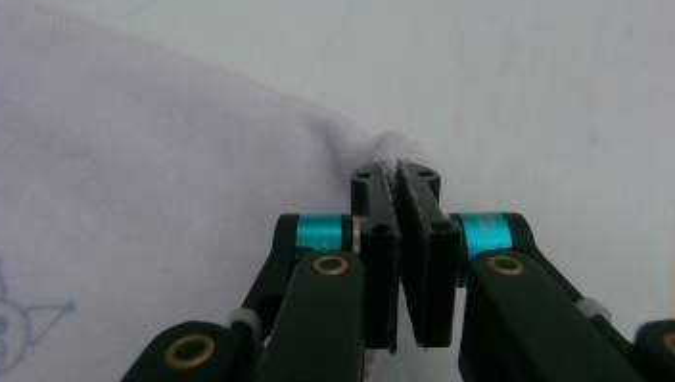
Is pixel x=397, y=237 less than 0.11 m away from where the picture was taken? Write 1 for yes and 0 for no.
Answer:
1
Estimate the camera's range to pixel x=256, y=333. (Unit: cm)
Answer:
It's roughly 6.5 cm from the lens.
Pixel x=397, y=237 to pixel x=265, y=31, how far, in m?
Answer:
approx 0.108 m
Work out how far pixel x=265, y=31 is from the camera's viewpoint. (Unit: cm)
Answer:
Pixel x=265, y=31 sits about 15.3 cm away.
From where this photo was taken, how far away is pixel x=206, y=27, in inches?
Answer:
I'd estimate 6.1 in.
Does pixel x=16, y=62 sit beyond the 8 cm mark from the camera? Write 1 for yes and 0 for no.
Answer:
1
